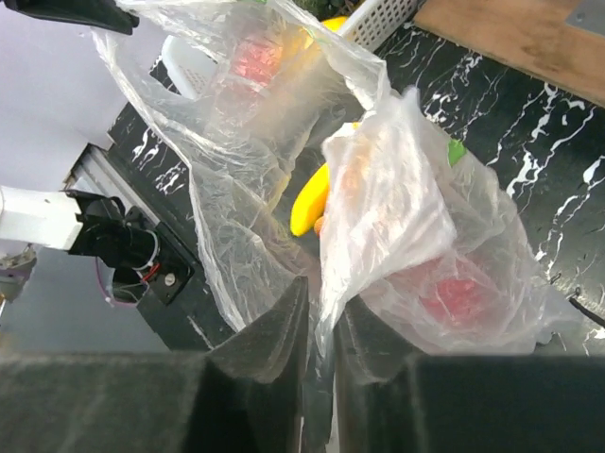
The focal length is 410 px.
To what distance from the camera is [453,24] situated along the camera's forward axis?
503 mm

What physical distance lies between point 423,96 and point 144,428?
1.758 ft

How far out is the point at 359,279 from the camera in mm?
120

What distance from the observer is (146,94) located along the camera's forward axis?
0.337 meters

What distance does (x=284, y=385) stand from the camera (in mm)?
71

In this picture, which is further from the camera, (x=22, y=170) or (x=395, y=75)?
(x=22, y=170)

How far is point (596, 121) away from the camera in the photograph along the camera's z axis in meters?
0.402

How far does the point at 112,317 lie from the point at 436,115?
0.584m

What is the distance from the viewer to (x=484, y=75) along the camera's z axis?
0.476 m

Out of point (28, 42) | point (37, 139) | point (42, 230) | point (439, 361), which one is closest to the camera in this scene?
point (439, 361)

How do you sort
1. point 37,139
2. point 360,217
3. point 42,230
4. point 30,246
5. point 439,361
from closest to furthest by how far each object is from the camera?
point 439,361 < point 360,217 < point 42,230 < point 37,139 < point 30,246

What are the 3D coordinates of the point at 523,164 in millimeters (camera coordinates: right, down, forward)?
(238, -67, 427)

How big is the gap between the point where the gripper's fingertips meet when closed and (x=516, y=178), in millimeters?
365

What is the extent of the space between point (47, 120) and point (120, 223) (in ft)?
1.102

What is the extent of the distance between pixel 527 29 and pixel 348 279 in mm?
477

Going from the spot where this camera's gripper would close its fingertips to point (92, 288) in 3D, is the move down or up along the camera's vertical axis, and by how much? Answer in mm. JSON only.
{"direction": "down", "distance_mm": 87}

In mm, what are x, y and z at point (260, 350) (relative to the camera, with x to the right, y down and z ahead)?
(-8, 24, 81)

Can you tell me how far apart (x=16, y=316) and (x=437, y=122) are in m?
0.849

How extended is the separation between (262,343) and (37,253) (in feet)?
3.030

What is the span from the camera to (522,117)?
1.445ft

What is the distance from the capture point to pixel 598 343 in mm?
353

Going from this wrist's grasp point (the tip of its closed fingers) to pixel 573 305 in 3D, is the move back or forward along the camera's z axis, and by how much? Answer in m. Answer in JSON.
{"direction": "forward", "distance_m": 0.223}

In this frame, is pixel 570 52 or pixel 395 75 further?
pixel 395 75

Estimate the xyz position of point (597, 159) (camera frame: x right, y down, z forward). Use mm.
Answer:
(297, -67, 392)

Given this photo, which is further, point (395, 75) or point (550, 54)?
point (395, 75)

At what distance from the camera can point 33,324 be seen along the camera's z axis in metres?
0.788

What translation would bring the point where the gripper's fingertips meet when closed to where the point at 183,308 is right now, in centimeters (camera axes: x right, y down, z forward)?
(-18.0, 10.0, 46.3)
